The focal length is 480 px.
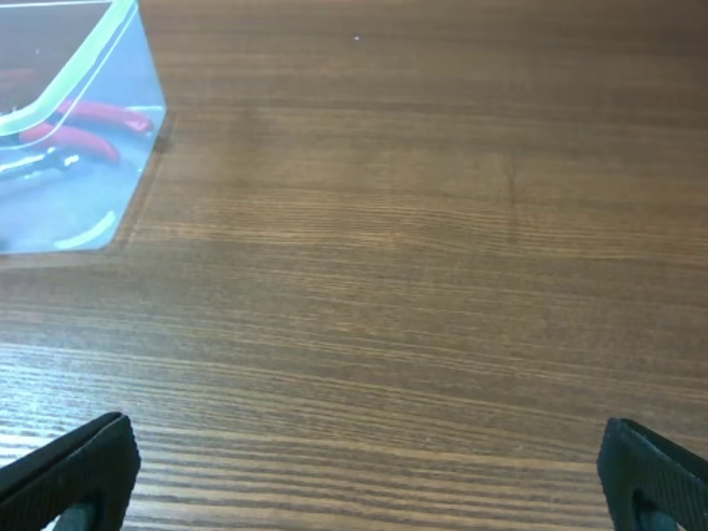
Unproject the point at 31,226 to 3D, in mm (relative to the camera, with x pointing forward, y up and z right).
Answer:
(288, 23, -191)

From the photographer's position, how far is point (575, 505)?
0.633 ft

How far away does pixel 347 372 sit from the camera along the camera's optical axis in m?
0.238

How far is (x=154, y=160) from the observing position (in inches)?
14.15

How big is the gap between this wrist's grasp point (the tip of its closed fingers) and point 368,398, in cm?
13.7

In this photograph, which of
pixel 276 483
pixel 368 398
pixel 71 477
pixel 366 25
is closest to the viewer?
pixel 71 477

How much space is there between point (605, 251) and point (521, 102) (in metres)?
0.164

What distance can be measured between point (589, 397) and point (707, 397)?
0.055 meters

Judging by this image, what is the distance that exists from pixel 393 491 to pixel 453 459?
0.098ft

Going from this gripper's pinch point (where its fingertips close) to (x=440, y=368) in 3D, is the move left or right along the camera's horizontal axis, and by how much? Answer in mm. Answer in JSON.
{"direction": "right", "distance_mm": 40}

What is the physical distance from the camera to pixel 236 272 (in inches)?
11.22

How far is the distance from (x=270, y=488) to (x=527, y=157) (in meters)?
0.271

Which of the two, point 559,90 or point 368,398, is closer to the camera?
point 368,398

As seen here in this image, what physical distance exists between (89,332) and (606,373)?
0.270 m

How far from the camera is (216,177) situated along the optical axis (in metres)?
0.342

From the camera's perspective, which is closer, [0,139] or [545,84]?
[0,139]

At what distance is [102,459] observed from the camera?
84 millimetres

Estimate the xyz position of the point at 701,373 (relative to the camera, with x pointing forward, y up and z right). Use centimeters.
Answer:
(22.6, -5.3, 16.9)

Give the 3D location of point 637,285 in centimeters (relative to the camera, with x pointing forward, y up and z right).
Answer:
(26.2, -1.1, 15.9)

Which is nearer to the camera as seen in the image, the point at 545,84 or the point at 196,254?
the point at 196,254

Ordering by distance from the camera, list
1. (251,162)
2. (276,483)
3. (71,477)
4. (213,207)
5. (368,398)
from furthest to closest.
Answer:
(251,162) > (213,207) > (368,398) > (276,483) > (71,477)

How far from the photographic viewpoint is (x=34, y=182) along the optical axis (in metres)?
0.260

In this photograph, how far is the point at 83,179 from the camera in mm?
278

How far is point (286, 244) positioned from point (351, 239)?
1.58 inches

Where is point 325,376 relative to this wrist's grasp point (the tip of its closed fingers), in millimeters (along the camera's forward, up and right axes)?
(143, -21, -17)

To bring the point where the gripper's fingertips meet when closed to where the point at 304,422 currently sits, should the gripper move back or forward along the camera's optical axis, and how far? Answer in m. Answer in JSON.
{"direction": "forward", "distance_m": 0.128}

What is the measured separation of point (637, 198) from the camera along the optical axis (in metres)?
0.306
